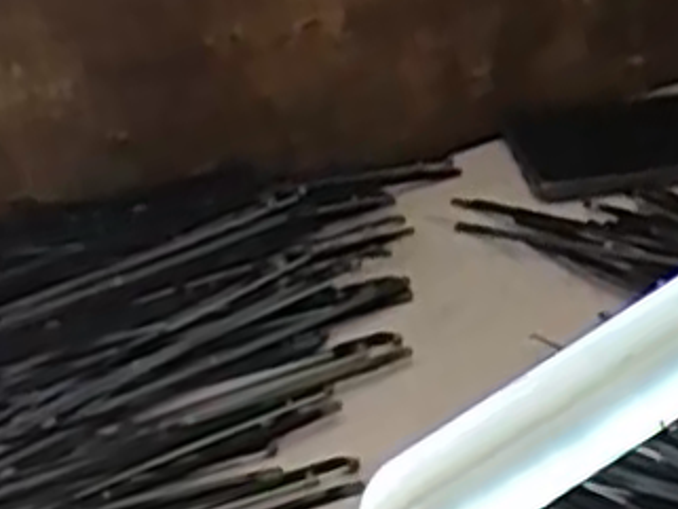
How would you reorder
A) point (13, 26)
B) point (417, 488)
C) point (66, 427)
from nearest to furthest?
point (417, 488) < point (66, 427) < point (13, 26)

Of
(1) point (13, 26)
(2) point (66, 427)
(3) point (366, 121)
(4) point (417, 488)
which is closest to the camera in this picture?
(4) point (417, 488)

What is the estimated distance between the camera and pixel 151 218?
1.861 feet

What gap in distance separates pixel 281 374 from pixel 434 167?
170mm

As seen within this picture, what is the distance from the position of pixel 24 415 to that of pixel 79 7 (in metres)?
0.17

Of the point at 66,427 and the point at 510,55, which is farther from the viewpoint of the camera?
the point at 510,55

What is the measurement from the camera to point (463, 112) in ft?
2.16

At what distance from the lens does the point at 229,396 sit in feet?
1.67

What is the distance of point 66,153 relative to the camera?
57.4 cm

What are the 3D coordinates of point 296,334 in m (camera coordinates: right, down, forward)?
(-0.017, 0.032, 0.533)

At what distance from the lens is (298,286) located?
55.1cm

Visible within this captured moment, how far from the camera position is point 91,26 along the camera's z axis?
56.2cm

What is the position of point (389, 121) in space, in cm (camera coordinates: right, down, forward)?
(2.5, -6.4, 64.0)

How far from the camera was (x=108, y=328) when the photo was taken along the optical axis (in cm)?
53.4

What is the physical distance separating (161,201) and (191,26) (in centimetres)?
7.6

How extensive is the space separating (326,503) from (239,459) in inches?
1.51

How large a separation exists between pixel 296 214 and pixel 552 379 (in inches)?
15.50

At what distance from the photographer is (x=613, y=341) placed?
0.20 metres

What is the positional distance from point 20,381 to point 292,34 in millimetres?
194

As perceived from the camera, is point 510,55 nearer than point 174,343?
No

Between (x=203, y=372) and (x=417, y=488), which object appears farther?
(x=203, y=372)

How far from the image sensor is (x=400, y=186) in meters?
0.63

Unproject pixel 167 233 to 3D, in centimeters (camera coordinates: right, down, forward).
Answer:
(-7.1, -0.9, 56.5)
